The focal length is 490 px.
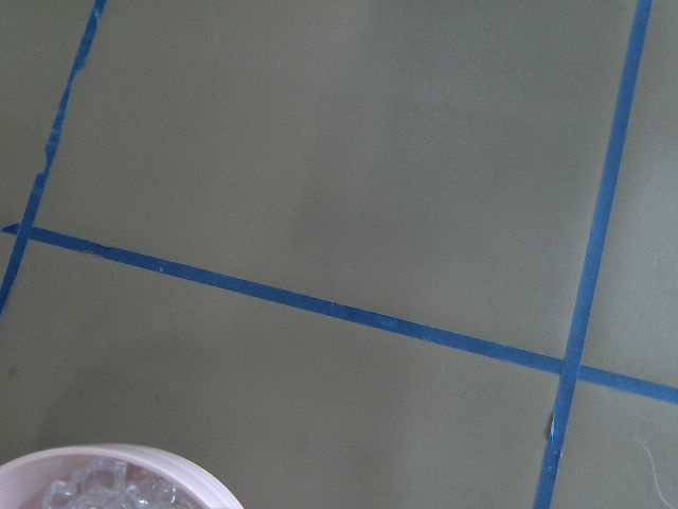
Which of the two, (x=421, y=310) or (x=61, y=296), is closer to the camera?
(x=421, y=310)

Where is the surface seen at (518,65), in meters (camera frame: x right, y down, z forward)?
(0.126, -0.132, 0.345)

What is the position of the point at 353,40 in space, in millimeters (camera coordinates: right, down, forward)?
(10, -155, 359)

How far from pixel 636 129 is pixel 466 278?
6.03 inches

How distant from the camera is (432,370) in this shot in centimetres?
32.5

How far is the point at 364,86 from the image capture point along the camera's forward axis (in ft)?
1.161

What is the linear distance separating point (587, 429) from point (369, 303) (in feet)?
0.525

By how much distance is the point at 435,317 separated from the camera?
1.080 ft

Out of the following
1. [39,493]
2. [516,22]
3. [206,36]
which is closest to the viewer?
[39,493]

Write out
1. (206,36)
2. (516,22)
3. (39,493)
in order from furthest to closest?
(206,36) > (516,22) > (39,493)

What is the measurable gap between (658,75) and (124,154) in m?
0.384

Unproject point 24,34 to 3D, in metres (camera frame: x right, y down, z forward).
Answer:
(-0.251, -0.174, 0.388)

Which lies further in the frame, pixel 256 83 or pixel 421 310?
pixel 256 83

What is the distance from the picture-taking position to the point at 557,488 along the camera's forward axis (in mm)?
309

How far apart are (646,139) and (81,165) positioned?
40.4 cm

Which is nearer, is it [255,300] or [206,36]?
[255,300]

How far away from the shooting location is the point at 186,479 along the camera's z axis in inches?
9.63

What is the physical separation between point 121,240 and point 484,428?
285mm

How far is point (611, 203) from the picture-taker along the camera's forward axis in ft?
1.074

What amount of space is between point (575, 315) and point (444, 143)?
0.474ft

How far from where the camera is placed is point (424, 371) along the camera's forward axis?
32.6 cm

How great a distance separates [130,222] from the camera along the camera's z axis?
35.9 centimetres

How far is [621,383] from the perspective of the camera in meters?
0.313
